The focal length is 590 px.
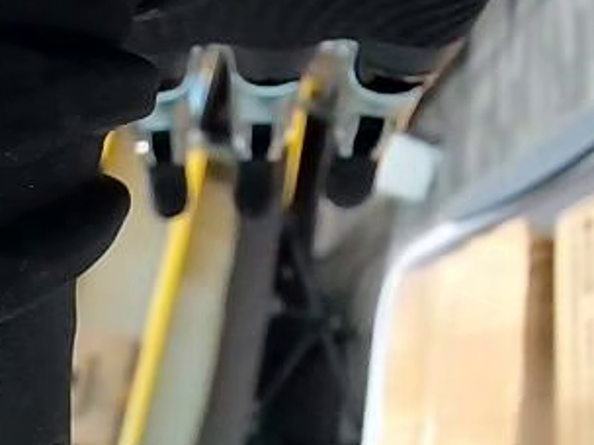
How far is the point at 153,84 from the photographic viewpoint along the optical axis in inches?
2.70

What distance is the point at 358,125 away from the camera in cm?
14.8

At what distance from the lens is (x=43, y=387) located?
0.225 feet

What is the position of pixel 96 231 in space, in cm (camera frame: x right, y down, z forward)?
(-2.3, 0.1, 6.5)

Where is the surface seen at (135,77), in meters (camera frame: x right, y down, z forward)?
(-0.017, -0.016, 0.063)

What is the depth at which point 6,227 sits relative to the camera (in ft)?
0.187

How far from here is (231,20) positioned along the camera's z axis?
86 millimetres

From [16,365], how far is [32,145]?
0.090 feet

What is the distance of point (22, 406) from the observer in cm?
6.6

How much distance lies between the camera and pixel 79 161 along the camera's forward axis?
0.208ft

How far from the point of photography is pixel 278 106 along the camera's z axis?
0.147 m

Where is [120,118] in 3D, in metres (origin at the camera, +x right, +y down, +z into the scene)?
(-0.019, -0.011, 0.063)

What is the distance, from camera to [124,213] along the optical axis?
7.2 centimetres
